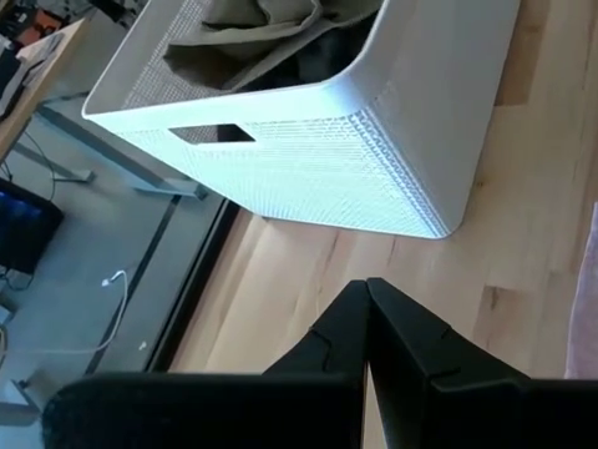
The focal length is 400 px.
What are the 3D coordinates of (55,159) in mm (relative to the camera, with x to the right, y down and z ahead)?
(-1942, -523, 3335)

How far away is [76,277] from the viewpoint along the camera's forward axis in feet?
8.23

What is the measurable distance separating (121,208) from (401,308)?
2742 millimetres

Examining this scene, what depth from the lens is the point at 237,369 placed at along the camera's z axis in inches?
16.55

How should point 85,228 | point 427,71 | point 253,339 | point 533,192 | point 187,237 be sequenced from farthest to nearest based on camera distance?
point 85,228, point 187,237, point 253,339, point 533,192, point 427,71

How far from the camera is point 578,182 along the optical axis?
0.31 meters

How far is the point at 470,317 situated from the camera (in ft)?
1.02

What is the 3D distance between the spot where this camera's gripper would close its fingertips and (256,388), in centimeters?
7.7

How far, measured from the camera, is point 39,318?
2.53 meters

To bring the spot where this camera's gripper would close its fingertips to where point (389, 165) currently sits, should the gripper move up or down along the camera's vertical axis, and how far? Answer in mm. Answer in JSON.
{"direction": "up", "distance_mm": 57}

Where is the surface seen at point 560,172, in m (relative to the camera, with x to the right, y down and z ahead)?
(0.217, -0.043, 0.320)

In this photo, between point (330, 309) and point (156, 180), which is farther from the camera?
point (156, 180)

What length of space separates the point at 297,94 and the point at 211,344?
339 mm

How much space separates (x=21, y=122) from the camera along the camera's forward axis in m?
1.50

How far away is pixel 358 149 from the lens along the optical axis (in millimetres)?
237

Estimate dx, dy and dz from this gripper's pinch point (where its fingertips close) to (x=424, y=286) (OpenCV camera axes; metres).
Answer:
(0.092, 0.034, 0.236)

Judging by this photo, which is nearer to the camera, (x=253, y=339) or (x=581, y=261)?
(x=581, y=261)

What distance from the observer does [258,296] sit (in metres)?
0.45

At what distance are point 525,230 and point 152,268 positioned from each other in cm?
200.7

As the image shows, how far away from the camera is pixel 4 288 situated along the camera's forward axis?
3022 millimetres

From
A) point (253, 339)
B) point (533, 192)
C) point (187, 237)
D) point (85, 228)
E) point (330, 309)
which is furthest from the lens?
point (85, 228)

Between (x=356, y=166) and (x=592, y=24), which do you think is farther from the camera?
(x=592, y=24)

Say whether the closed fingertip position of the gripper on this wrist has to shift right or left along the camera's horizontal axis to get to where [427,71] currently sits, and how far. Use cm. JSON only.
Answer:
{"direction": "right", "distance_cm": 6.6}

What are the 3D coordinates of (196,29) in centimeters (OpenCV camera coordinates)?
(-10.9, -20.8, 43.7)

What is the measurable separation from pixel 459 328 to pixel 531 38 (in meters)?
0.31

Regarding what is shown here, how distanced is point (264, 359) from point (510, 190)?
281 mm

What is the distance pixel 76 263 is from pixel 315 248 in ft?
8.49
